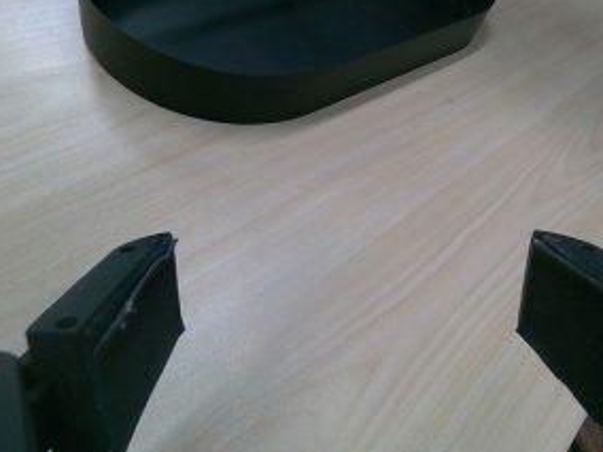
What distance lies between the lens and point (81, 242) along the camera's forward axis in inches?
6.70

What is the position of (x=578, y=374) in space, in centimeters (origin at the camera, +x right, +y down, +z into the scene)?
(4.8, 2.6, 7.9)

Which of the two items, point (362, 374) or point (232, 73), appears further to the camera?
point (232, 73)

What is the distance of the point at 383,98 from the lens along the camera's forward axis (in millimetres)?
268

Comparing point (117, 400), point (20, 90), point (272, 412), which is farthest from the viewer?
point (20, 90)

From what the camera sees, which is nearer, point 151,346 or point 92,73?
point 151,346

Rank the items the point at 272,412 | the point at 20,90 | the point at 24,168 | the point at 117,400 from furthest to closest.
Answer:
the point at 20,90 → the point at 24,168 → the point at 272,412 → the point at 117,400

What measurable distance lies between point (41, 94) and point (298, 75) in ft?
0.379

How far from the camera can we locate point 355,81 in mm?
251

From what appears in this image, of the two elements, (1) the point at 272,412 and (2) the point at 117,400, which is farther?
(1) the point at 272,412

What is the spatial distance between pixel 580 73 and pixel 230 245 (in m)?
0.318

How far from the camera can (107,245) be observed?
172 mm

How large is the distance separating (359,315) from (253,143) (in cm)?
9.6

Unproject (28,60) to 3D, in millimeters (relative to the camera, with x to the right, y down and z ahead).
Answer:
(-128, -77, 216)

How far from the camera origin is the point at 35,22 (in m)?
0.232

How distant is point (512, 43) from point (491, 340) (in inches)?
10.20

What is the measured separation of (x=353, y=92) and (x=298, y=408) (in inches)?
6.85

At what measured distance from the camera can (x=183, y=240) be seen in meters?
0.181

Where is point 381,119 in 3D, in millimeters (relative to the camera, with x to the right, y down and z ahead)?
(44, -59, 255)

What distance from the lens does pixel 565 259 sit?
0.269 feet

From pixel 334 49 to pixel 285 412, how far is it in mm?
215

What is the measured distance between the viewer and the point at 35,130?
7.64 inches

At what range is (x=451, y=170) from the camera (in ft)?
0.804
